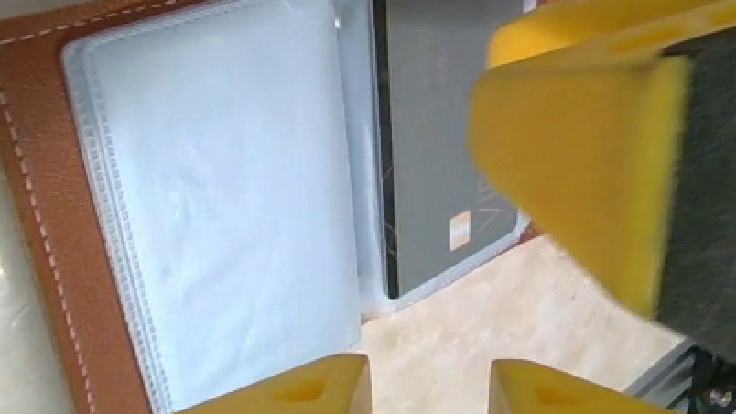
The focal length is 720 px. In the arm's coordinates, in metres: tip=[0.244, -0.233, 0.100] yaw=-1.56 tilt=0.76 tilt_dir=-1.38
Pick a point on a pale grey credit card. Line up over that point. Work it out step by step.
Pale grey credit card: at (434, 22)
Going straight down, the gripper lands at: (184, 213)
Offset right in the image ≈ 0.070 m
Offset up in the image ≈ 0.028 m
Image right, in the arm's axes = (cos(yaw), sin(yaw)) = (cos(-1.56), sin(-1.56)) = (0.011, -1.000)
Image up, in the arm's axes = (-sin(yaw), cos(yaw)) = (1.000, 0.011)
Move = offset right · image right + offset up · image up = 0.070 · (0.011, -1.000) + 0.028 · (1.000, 0.011) = (0.029, -0.070) m
New position = tip + move = (0.244, -0.233) + (0.029, -0.070) = (0.273, -0.303) m
Length of the move = √(0.029² + (-0.070)²) = 0.076 m
Lined up already (within 0.02 m)? 0.076 ≥ 0.02, so no
